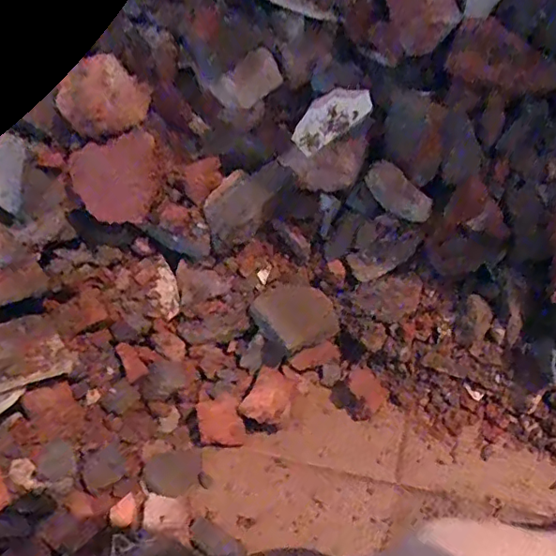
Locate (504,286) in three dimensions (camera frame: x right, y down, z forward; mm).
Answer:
(219, 8, 505)

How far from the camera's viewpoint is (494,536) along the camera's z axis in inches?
10.29

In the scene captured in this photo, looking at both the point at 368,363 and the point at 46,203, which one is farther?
the point at 368,363

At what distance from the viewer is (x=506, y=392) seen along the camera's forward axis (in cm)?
53.2

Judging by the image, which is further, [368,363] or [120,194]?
[368,363]

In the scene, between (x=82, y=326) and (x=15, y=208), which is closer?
(x=15, y=208)

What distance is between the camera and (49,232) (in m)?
0.50

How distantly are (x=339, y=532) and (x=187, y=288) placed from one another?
0.28m

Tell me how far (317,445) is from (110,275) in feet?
0.87

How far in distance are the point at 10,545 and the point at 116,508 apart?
9.1 cm

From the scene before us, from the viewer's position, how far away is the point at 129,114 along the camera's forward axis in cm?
47.9

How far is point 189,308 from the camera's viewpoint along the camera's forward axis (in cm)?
55.2

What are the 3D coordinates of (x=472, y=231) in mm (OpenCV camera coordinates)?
(186, -45, 511)

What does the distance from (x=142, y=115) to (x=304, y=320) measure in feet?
0.81

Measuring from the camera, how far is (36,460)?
514 mm

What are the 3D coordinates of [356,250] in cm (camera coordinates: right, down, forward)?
(8.0, -2.7, 54.8)

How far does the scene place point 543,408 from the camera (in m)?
0.52

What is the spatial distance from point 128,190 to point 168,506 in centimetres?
28.5

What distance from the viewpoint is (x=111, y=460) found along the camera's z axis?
1.711 ft

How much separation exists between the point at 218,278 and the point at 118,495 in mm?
228

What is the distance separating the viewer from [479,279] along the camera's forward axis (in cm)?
51.8
